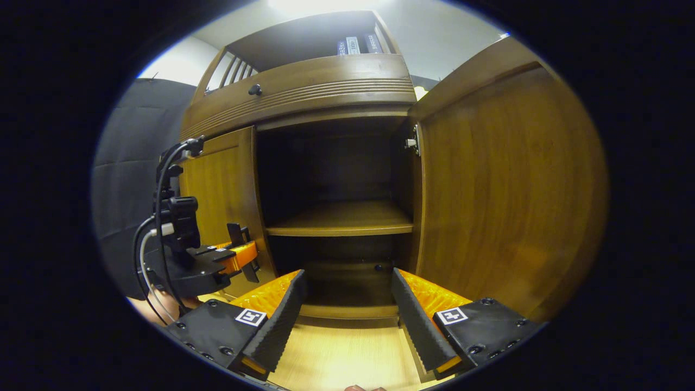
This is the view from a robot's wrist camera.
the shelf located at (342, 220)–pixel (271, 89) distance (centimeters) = 34
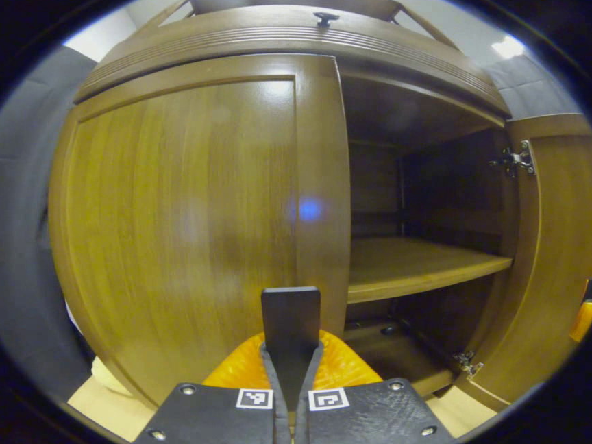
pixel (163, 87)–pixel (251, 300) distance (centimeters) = 22
